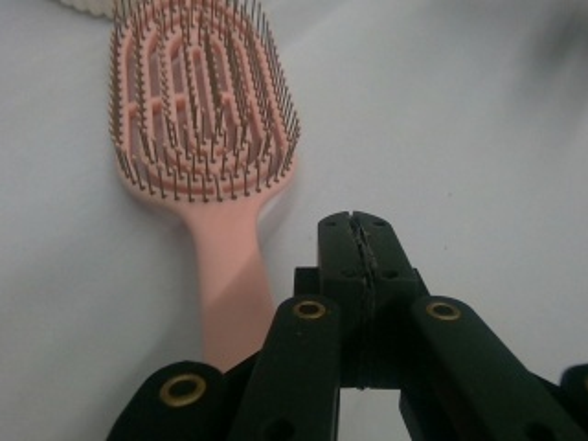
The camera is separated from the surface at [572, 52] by 262 mm.
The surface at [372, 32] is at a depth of 239 mm.
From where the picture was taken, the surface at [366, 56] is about 228 mm away.
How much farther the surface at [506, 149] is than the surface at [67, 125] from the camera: 34 mm.
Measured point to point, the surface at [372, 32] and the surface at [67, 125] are 174 mm apart.
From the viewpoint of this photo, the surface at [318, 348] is 61 mm away.
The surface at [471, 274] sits 169 mm from the camera.
